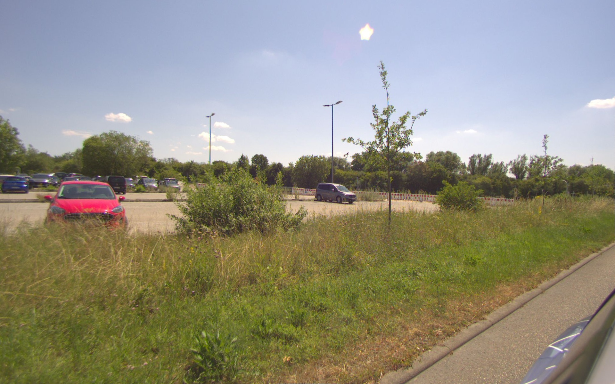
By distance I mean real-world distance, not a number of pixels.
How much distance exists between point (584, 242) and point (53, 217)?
13.3 m

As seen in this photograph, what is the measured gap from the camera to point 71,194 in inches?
381

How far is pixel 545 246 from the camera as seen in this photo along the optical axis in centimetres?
777

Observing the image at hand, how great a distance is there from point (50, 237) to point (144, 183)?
37.0 metres

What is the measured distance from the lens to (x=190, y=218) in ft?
28.5

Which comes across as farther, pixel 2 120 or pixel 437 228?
pixel 2 120

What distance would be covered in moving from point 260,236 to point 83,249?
134 inches

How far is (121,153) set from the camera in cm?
5388

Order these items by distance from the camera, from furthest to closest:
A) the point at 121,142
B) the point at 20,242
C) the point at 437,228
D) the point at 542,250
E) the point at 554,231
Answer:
the point at 121,142
the point at 554,231
the point at 437,228
the point at 542,250
the point at 20,242

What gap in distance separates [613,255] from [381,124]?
643 centimetres

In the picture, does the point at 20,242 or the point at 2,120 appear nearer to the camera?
the point at 20,242

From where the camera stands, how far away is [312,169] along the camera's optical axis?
2428 inches

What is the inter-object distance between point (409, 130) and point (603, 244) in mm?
5904

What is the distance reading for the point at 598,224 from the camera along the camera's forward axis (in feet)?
41.8

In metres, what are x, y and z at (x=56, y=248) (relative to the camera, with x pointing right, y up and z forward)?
(-4.00, -0.94, 5.16)

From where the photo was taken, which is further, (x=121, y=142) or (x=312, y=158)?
(x=312, y=158)

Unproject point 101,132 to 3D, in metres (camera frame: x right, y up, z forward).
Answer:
(-31.75, 8.45, 49.88)

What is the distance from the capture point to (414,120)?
8591 mm

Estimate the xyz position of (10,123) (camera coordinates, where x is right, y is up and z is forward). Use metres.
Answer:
(-39.71, 8.50, 43.09)

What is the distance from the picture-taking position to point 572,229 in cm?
1106

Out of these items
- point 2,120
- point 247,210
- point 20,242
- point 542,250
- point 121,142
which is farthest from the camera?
point 121,142

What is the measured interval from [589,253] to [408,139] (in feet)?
16.0

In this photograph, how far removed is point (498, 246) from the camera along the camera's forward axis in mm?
7297
